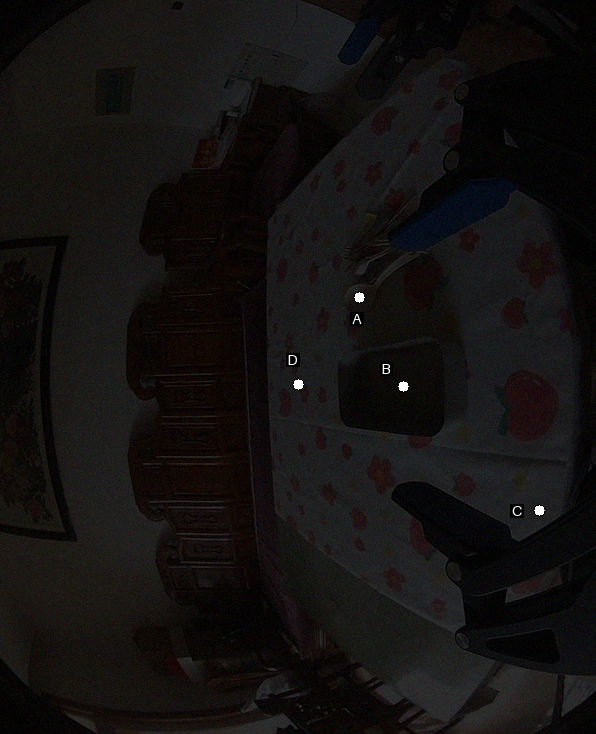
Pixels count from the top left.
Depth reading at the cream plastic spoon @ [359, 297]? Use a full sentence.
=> From where the picture was taken, the cream plastic spoon @ [359, 297] is about 49.2 centimetres away.
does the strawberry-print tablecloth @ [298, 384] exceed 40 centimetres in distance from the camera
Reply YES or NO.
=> YES
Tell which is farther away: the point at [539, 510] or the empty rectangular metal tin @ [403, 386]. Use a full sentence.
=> Of the point at [539, 510] and the empty rectangular metal tin @ [403, 386], the one sitting further away is the empty rectangular metal tin @ [403, 386].
